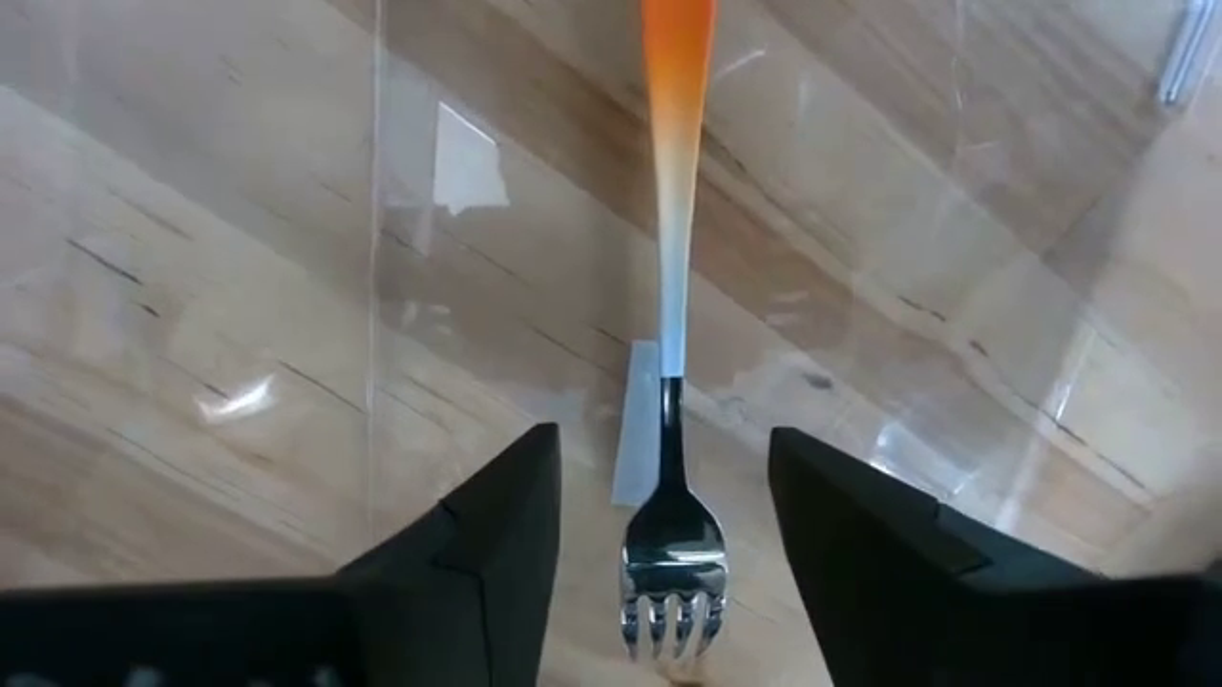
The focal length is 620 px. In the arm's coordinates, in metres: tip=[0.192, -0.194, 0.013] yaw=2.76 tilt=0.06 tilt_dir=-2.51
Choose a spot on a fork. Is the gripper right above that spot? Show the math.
Fork: pixel (669, 344)
Where the gripper would land: (674, 415)
Error right in the image ≈ -0.002 m
Error up in the image ≈ 0.015 m
Image right, in the arm's axes = (cos(yaw), sin(yaw)) = (cos(2.76), sin(2.76)) = (-0.928, 0.372)
Image up, in the arm's axes = (-sin(yaw), cos(yaw)) = (-0.372, -0.928)
Move = error right × image right + error up × image up = -0.002 × (-0.928, 0.372) + 0.015 × (-0.372, -0.928) = (-0.004, -0.015) m
New position = tip + move = (0.192, -0.194) + (-0.004, -0.015) = (0.188, -0.209) m
Distance to move = √((-0.004)² + (-0.015)²) = 0.016 m
Lined up (within 0.02 m)? 0.016 < 0.02, so yes
